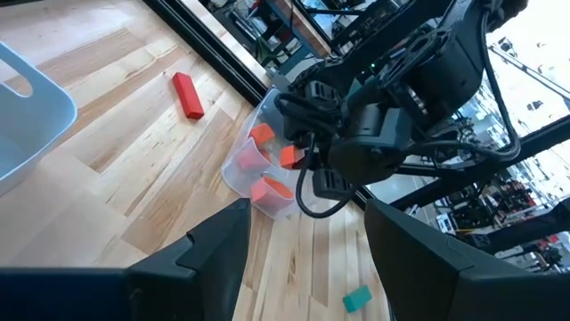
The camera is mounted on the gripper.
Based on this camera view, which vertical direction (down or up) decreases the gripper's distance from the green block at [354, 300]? down
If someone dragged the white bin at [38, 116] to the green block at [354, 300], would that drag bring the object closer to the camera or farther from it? farther
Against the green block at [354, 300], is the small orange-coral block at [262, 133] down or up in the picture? up
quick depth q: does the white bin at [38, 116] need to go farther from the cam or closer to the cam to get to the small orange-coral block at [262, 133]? farther
